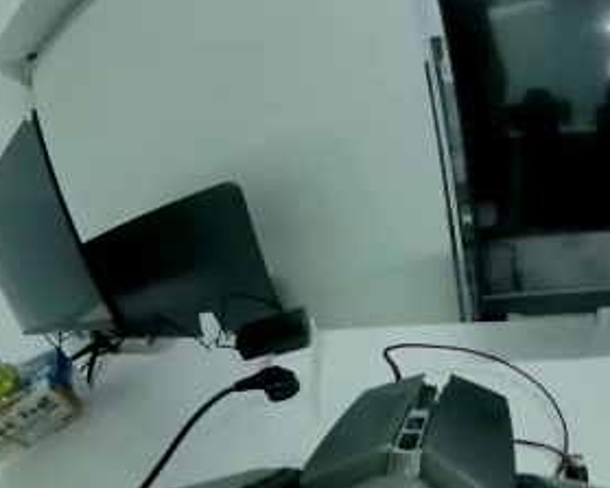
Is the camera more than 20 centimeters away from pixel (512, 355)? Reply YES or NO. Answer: YES.
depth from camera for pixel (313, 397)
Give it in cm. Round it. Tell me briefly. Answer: About 33 centimeters from the camera.
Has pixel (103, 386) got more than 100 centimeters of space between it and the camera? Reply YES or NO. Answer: NO.
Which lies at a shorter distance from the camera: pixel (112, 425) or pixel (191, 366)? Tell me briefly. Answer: Going with pixel (112, 425).
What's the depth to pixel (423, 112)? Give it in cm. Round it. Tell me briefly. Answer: Pixel (423, 112) sits about 54 centimeters away.
